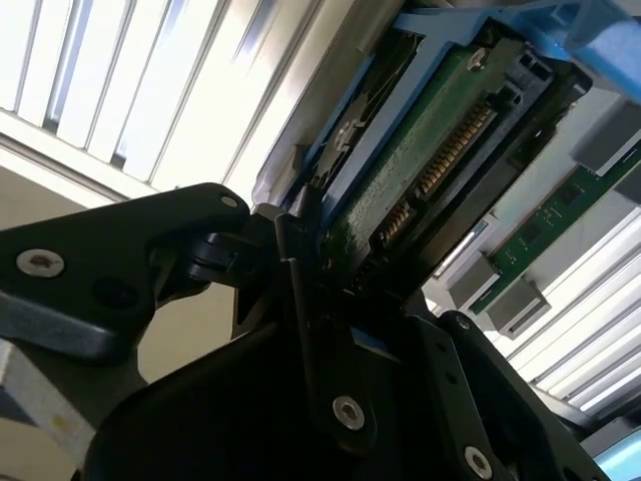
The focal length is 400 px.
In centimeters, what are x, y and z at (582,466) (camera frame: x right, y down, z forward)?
(5.4, 4.7, 8.1)

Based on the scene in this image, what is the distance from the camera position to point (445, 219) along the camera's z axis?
0.10 m

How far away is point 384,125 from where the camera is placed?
0.12 meters

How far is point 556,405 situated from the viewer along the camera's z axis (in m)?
0.34

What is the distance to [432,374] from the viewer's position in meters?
0.09

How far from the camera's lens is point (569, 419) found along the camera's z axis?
1.153 ft

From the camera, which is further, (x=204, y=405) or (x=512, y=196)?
(x=512, y=196)

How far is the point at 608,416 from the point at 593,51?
388mm

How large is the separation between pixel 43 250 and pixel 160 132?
18.0 cm

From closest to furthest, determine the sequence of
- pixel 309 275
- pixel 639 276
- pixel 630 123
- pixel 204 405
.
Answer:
pixel 204 405, pixel 309 275, pixel 630 123, pixel 639 276

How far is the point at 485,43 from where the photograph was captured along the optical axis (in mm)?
93

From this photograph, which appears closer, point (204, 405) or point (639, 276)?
point (204, 405)

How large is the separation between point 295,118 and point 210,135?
0.175 feet

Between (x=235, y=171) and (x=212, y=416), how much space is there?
19.5cm

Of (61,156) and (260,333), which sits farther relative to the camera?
(61,156)

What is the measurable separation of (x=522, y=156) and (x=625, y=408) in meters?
0.37

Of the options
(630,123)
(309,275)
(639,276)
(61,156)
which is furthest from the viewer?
(639,276)

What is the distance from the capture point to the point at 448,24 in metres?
0.11

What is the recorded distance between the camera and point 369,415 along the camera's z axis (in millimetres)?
68

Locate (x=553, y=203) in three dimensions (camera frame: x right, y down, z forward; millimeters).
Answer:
(137, -20, 230)

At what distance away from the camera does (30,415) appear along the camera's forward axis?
0.206 feet

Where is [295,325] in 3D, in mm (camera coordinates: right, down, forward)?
(-5, 18, 81)

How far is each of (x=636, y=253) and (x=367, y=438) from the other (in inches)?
11.03
